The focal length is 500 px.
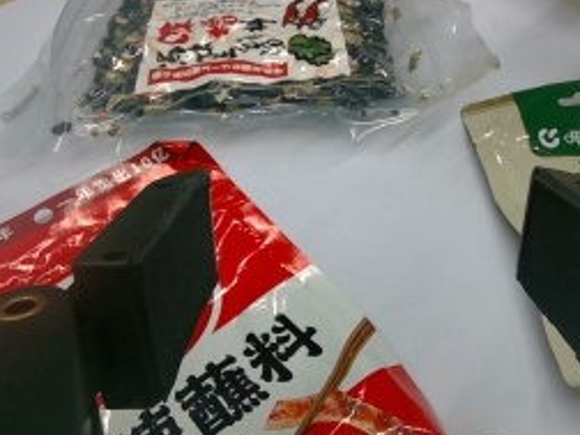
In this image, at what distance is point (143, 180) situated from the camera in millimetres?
246

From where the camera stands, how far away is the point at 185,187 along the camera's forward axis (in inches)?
4.00

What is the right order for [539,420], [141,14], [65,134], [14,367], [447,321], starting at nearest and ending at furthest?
[14,367] → [539,420] → [447,321] → [65,134] → [141,14]

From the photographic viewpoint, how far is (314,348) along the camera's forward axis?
0.612 ft

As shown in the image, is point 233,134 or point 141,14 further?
point 141,14

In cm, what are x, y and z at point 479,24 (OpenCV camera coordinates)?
(13.1, -13.3, 33.4)

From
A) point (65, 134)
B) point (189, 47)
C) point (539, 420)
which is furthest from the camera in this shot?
point (189, 47)

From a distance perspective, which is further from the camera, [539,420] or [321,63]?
[321,63]

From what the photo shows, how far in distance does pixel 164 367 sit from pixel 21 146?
228 millimetres

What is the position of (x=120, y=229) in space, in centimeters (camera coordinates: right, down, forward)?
(-2.8, 0.2, 8.7)

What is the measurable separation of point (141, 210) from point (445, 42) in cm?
24.7

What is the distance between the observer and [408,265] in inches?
8.45

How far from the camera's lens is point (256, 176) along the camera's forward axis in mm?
255

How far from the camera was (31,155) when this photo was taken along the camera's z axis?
0.27 m

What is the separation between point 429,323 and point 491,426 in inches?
1.75

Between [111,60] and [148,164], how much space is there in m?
0.09

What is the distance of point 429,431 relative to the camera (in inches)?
6.18

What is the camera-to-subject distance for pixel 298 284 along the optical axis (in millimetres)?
212

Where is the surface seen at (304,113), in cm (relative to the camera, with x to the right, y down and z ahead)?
(0.8, -5.4, 26.0)

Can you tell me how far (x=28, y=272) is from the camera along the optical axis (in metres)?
0.22

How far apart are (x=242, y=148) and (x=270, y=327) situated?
0.356 ft

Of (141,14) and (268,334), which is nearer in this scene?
(268,334)

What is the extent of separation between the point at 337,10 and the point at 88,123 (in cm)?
16.7
